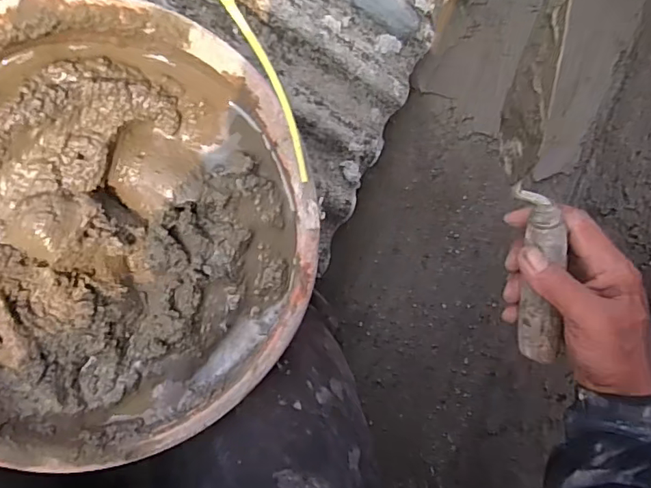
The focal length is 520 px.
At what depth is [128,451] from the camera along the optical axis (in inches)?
13.81

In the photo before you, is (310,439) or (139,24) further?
(310,439)

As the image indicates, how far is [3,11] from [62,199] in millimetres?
104

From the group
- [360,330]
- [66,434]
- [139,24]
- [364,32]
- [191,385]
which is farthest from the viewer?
[360,330]

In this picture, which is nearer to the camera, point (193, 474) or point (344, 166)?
point (193, 474)

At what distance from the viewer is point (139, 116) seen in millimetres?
343

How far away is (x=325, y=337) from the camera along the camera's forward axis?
1.586 ft

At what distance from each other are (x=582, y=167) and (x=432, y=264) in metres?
0.247

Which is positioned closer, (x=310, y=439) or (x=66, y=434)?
(x=66, y=434)

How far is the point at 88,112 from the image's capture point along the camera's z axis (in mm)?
325

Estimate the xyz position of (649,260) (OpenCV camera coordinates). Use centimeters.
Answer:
(34.0, 1.7, 54.5)

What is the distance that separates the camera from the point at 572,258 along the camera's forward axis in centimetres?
39.4

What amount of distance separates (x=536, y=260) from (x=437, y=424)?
1.329 ft

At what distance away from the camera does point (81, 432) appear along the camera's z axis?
352mm

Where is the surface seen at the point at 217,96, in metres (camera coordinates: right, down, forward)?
(-0.075, -0.102, 0.362)

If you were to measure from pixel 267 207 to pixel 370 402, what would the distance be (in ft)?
1.392

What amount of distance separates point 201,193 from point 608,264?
0.954 feet

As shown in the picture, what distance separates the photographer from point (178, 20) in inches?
12.55

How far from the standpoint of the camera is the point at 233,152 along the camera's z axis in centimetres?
37.3

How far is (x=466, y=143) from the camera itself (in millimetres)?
728

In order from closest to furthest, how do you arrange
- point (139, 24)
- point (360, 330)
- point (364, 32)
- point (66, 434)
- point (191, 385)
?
point (139, 24), point (66, 434), point (191, 385), point (364, 32), point (360, 330)

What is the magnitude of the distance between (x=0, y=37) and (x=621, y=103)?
2.339 feet

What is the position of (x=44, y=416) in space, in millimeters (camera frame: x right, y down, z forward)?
(-180, 111, 340)
